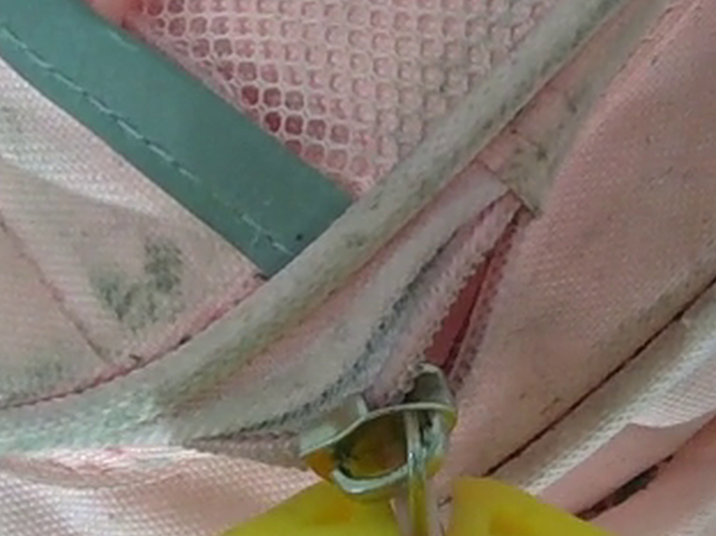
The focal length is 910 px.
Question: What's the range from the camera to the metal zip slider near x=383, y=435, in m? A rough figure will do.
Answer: 0.08 metres

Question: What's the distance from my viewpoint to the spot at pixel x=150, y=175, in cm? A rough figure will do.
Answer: 8 centimetres

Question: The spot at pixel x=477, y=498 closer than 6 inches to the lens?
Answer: Yes

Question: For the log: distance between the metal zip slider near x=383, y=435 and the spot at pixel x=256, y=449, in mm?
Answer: 11 millimetres

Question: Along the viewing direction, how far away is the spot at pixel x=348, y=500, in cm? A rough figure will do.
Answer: 9 centimetres

